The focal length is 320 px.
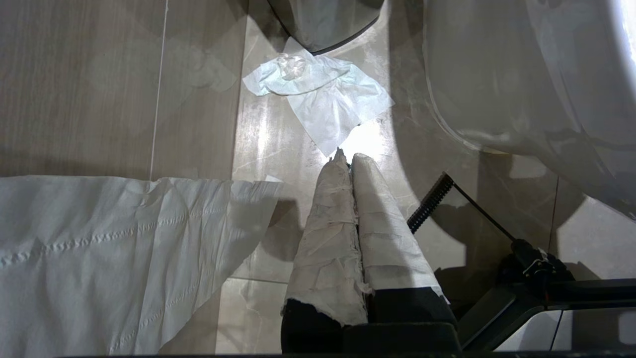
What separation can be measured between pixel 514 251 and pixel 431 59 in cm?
35.2

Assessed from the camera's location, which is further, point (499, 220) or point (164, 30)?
point (499, 220)

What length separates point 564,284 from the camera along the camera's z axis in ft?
1.329

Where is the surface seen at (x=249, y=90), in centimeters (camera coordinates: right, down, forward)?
(-13.0, -18.0, 62.1)

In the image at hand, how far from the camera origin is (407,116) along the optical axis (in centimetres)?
61.0

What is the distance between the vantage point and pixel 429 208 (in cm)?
60.1

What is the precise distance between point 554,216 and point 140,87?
27.27 inches

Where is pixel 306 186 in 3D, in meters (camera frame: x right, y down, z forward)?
(-0.021, 0.005, 0.627)

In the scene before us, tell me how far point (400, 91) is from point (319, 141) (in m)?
0.180

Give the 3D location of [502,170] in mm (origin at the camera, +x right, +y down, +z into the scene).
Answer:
(341, -25, 591)

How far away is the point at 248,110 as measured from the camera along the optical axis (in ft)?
2.050

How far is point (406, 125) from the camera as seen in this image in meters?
0.610

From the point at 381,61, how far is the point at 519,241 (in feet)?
1.283

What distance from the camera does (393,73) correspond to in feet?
2.008

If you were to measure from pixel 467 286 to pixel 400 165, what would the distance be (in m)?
0.257

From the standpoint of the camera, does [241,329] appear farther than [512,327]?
Yes

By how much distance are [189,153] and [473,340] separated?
435mm

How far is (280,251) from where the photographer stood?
0.626 meters

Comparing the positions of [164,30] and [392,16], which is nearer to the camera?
[164,30]

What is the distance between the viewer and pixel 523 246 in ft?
1.585

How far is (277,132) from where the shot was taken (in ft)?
2.051
